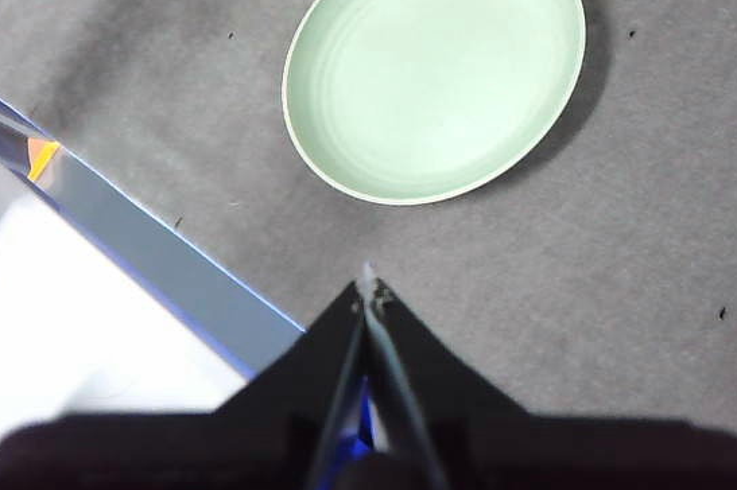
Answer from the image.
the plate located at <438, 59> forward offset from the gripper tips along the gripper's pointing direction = 11 inches
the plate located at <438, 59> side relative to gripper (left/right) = Right
